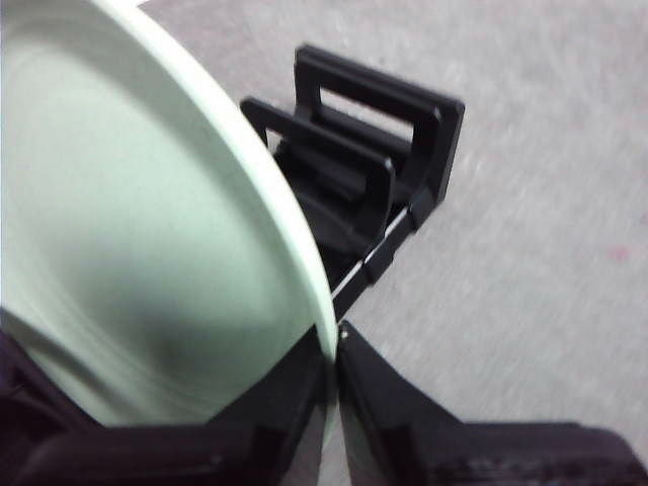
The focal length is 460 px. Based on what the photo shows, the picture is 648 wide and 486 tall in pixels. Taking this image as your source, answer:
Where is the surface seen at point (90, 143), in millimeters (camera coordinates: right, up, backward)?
(-71, 29, -135)

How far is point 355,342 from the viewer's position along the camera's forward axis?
114 mm

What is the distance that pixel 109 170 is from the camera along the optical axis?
0.14 metres

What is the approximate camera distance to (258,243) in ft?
0.41

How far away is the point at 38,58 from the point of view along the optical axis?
0.426 ft

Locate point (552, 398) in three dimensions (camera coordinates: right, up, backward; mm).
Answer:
(111, -78, -234)

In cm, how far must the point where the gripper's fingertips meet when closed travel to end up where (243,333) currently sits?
3.0

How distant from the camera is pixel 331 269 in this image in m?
0.27

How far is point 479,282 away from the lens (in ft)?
0.91

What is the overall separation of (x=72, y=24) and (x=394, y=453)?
0.12m

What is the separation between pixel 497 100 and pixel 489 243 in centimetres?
15.3

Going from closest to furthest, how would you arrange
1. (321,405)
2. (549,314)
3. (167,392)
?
1. (321,405)
2. (167,392)
3. (549,314)

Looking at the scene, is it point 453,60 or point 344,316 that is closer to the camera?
point 344,316

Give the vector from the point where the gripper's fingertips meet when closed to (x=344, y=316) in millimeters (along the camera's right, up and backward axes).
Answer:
(8, -16, -136)

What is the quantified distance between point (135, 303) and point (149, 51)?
97mm

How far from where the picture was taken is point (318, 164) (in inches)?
12.18

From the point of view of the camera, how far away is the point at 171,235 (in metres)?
0.14

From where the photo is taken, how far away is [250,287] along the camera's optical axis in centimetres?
13.5

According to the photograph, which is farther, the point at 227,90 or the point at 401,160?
the point at 227,90

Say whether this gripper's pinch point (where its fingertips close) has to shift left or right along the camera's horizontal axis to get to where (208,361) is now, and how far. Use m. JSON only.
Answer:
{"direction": "left", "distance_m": 0.042}

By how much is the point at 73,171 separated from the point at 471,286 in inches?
8.55

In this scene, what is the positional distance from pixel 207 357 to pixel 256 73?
13.21 inches

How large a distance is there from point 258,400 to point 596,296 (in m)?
0.25

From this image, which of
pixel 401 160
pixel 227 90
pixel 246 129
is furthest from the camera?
pixel 227 90

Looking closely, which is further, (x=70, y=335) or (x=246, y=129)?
(x=70, y=335)

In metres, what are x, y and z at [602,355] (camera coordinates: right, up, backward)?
(0.144, -0.060, -0.245)

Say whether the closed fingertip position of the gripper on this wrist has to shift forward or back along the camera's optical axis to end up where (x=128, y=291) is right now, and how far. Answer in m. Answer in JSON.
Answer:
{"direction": "forward", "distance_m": 0.025}
